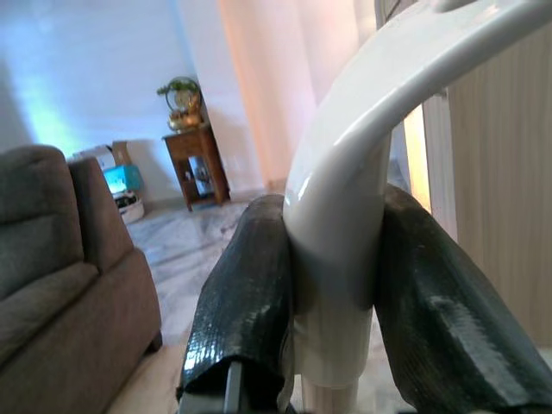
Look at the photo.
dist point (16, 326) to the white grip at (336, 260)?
112.2 centimeters.
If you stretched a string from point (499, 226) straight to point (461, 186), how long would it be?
16.6 centimeters.
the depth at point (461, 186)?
95.7 centimeters.
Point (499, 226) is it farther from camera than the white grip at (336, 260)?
Yep.
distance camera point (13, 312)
93.5 centimeters.
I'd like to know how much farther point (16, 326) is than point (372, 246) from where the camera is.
83.0 centimeters.
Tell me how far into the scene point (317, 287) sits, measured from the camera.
7.6 centimeters.
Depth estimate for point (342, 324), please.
8.4 centimeters.
